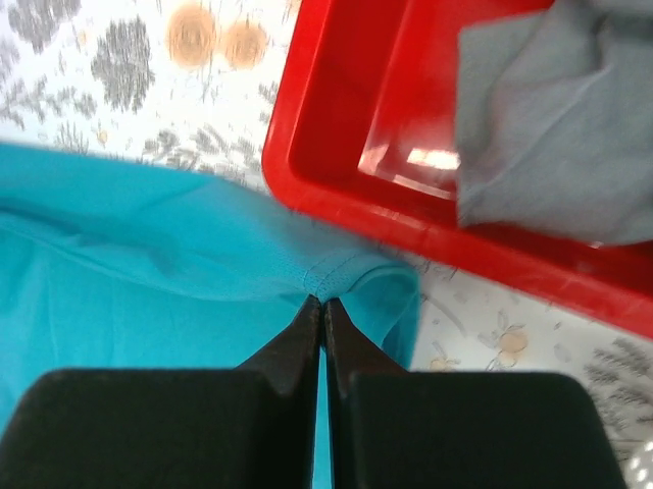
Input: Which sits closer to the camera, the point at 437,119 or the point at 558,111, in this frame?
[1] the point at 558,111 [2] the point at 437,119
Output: 1
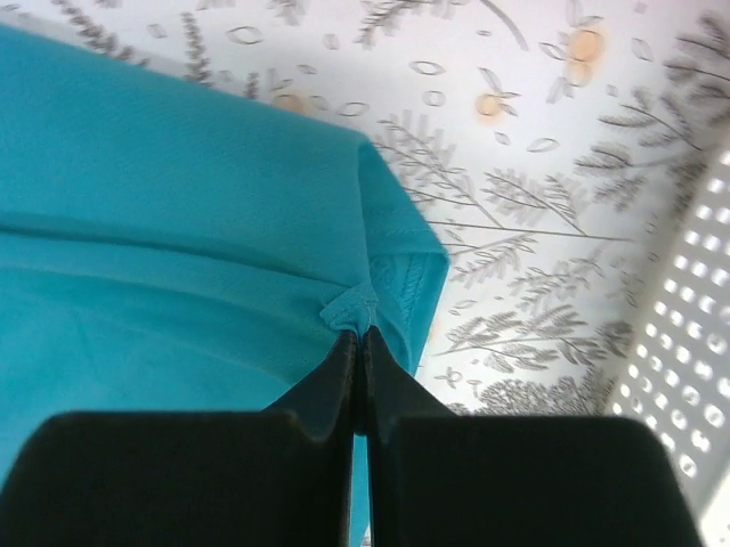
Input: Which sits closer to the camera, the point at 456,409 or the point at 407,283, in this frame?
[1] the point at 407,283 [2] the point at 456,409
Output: 1
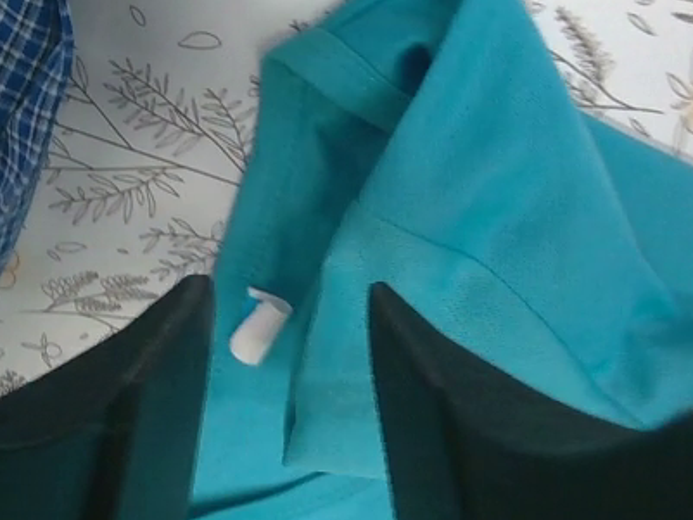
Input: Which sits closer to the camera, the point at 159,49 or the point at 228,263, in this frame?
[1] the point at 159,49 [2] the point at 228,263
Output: 1
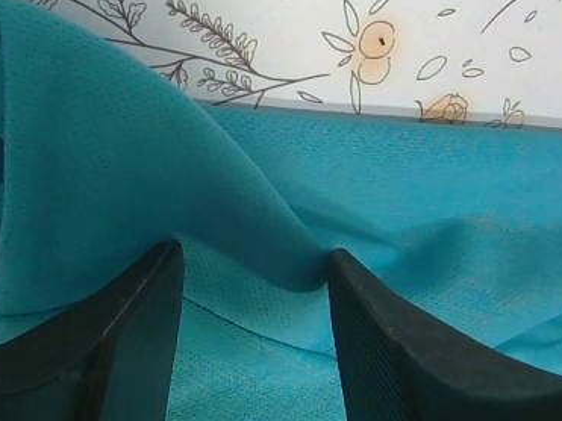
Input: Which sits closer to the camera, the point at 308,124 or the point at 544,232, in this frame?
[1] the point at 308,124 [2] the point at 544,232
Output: 1
